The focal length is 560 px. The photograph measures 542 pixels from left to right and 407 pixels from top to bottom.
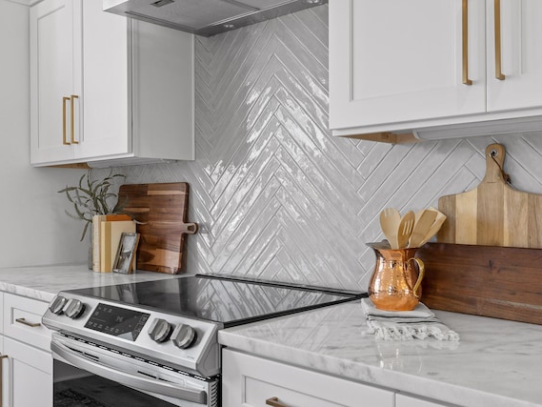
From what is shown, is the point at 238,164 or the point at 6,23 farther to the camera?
the point at 6,23

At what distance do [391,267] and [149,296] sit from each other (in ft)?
2.63

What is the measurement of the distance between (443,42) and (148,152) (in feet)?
4.47

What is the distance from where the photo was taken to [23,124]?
9.39 ft

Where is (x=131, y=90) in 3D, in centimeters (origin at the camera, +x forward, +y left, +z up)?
(229, 57, 46)

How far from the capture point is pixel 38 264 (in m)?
2.92

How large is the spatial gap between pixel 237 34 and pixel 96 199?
1.08 metres

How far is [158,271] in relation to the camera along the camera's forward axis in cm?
259

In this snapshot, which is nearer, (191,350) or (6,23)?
(191,350)

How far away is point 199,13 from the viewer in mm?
2168

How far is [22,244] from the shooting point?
2853 millimetres

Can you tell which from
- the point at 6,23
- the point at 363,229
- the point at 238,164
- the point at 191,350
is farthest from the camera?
the point at 6,23

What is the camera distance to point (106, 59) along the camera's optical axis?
239cm

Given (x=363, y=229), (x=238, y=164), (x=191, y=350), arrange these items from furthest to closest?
1. (x=238, y=164)
2. (x=363, y=229)
3. (x=191, y=350)

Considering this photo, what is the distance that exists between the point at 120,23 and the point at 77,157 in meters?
0.64

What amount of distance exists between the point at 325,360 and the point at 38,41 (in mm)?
2385

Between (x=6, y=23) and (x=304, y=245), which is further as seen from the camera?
(x=6, y=23)

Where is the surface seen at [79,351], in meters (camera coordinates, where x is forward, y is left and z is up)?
(1.76, 0.60, -0.46)

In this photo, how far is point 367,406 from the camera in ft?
3.67

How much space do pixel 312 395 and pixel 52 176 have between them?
2245 millimetres

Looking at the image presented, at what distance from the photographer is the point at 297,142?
6.89ft

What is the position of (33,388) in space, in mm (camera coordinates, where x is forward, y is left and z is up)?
(2108, 892, -695)

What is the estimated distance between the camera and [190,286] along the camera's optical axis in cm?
210
